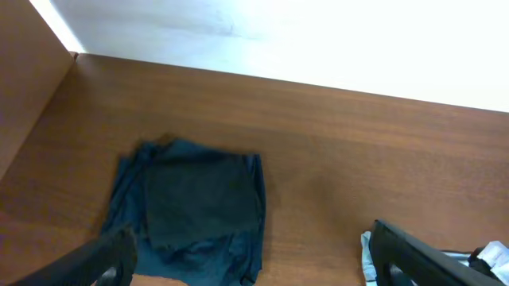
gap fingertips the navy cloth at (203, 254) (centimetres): 38
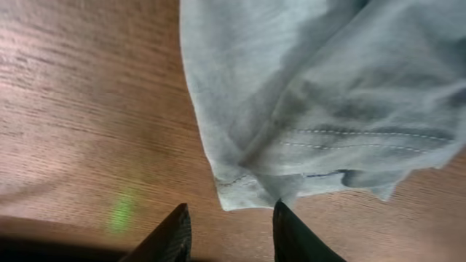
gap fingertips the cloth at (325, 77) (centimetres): 6
